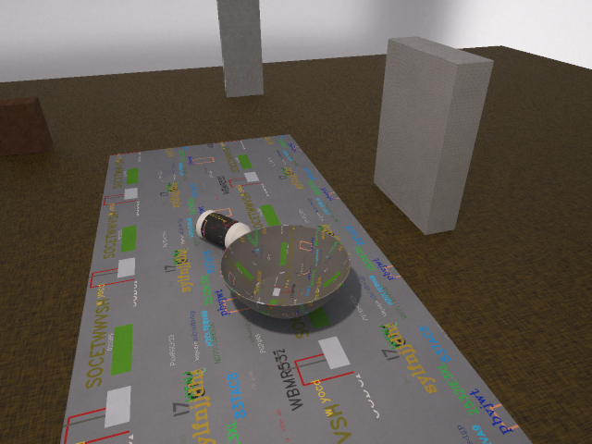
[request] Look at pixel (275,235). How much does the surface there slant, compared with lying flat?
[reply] 65 degrees
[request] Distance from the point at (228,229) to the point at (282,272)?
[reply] 14.4 cm
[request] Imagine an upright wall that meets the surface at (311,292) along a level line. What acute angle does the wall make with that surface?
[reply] 90 degrees
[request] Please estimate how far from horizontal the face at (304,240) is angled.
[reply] 61 degrees
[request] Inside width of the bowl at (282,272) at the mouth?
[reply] 22.3 cm
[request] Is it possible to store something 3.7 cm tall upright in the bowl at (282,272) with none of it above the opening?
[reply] yes
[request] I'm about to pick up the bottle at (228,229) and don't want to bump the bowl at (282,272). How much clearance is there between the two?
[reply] 2.9 cm
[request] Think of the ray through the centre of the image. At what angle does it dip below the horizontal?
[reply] 33 degrees
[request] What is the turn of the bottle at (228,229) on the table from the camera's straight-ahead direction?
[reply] 53 degrees
